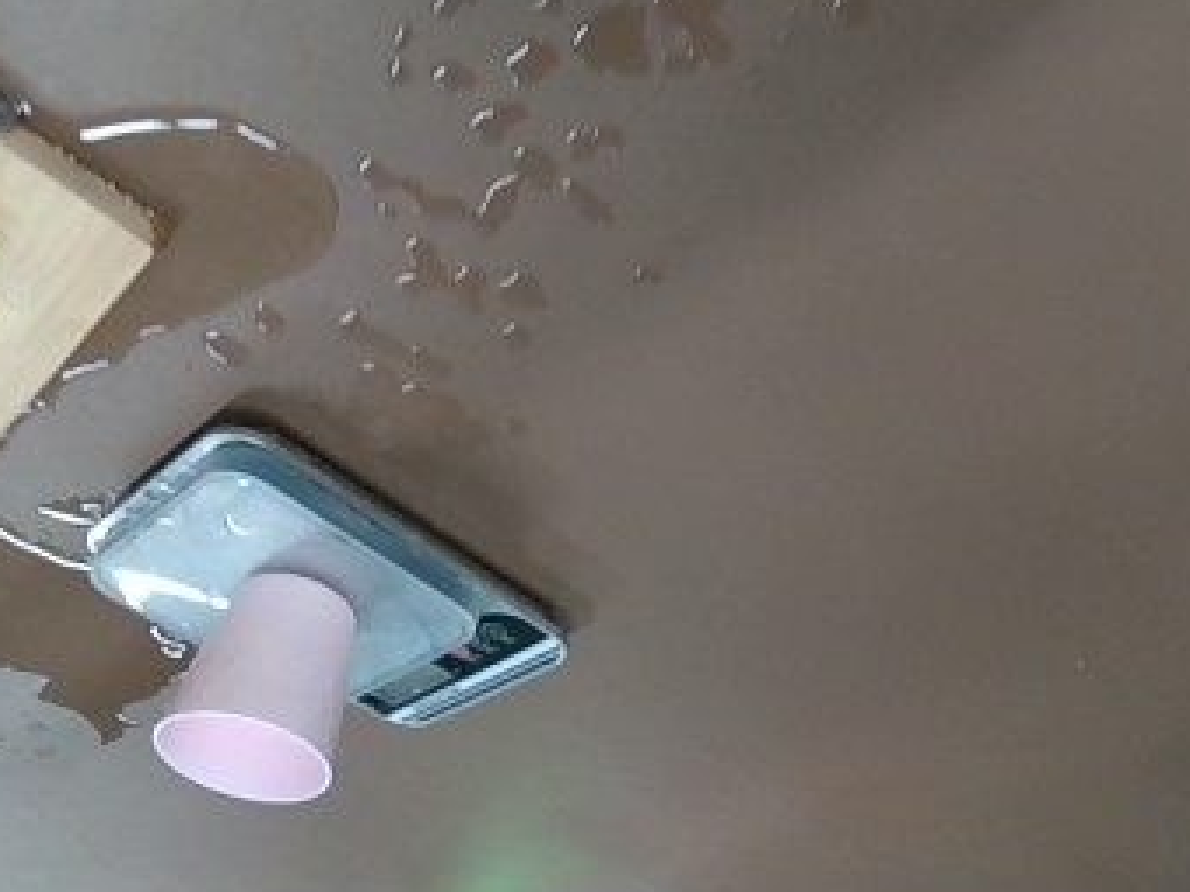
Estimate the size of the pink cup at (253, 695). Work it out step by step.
Real size ≈ 9.9 cm
Endpoints: (235, 794), (277, 574)
Apparent size = √((277 - 235)² + (794 - 574)²) = 224 px
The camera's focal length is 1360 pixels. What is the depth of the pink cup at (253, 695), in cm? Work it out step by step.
Depth = focal length · real size / apparent size = 1360 · 9.9 / 224 = 60.1 cm
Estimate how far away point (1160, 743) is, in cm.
71.4
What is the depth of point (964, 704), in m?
0.71
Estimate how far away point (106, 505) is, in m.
0.66
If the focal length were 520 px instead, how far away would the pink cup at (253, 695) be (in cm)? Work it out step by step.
Depth = focal length · real size / apparent size = 520 · 9.9 / 224 = 23.0 cm
